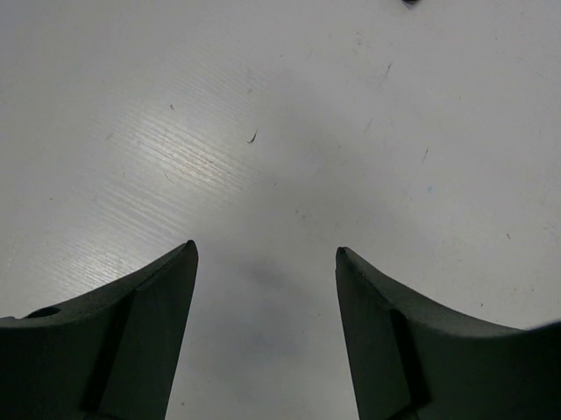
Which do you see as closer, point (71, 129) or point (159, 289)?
point (159, 289)

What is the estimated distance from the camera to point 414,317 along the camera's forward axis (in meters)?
0.075

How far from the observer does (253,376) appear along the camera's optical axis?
290mm

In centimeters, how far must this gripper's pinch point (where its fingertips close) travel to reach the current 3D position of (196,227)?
14.3

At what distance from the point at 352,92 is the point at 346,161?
0.063 meters

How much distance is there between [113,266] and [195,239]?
6.6cm

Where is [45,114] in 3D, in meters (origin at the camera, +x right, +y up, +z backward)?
(-0.175, 0.073, -0.254)

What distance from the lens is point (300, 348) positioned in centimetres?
29.8

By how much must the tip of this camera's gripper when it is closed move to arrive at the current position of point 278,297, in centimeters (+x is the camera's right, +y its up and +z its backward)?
(0.5, -5.5, -14.5)

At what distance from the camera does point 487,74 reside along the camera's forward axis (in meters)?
0.341

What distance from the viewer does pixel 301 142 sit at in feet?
0.975

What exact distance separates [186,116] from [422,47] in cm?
23.1

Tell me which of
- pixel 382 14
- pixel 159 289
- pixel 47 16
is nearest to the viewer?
pixel 159 289

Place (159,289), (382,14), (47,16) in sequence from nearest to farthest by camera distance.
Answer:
1. (159,289)
2. (47,16)
3. (382,14)

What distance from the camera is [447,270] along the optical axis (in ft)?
1.085

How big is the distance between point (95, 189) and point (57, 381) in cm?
23.0

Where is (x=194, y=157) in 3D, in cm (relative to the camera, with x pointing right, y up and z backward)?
(-6.9, 4.5, -27.8)

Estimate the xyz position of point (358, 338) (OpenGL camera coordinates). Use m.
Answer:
(0.025, -0.040, -0.109)

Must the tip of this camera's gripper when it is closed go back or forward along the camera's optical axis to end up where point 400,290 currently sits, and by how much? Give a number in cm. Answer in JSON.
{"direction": "back", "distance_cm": 5.4}

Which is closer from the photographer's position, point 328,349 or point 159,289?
point 159,289

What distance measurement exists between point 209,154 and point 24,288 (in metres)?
0.170

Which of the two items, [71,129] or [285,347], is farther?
[285,347]

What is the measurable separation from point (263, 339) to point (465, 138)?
0.272 m

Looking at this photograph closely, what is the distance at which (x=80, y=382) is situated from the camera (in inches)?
2.59

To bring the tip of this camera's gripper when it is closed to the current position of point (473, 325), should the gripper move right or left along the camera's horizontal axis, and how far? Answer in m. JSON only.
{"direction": "right", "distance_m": 0.045}

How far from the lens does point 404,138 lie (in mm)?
320

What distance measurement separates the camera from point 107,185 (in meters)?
0.263
